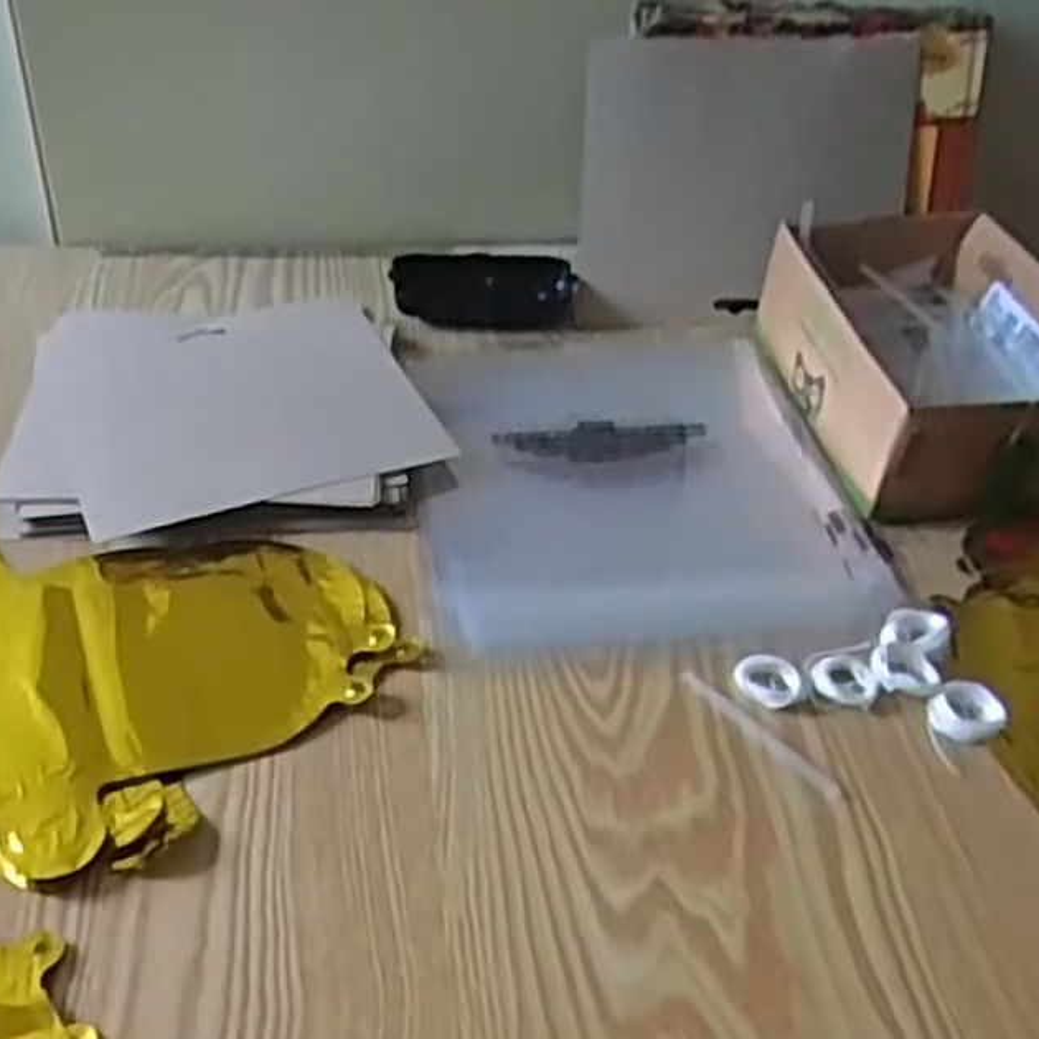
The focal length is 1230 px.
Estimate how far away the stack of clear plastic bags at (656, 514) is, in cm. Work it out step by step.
Opposite edges: (431, 584), (902, 587)
Physical size ≈ 24.8 cm
Apparent size = √((902 − 431)² + (587 − 584)²) = 471 px
Distance = focal length × physical size ÷ apparent size = 1230 × 24.8 ÷ 471 = 64.8 cm
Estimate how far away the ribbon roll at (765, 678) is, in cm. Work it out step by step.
Opposite edges: (733, 682), (805, 682)
Physical size ≈ 3.1 cm
Apparent size = 805 − 733 = 72 px
Distance = focal length × physical size ÷ apparent size = 1230 × 3.1 ÷ 72 = 53.0 cm
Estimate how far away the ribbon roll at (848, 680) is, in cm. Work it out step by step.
Opposite edges: (810, 680), (877, 680)
Physical size ≈ 2.8 cm
Apparent size = 877 − 810 = 67 px
Distance = focal length × physical size ÷ apparent size = 1230 × 2.8 ÷ 67 = 51.4 cm
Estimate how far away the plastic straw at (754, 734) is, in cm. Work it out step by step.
Opposite edges: (683, 672), (843, 801)
Physical size ≈ 8.5 cm
Apparent size = √((843 − 683)² + (801 − 672)²) = 206 px
Distance = focal length × physical size ÷ apparent size = 1230 × 8.5 ÷ 206 = 50.8 cm
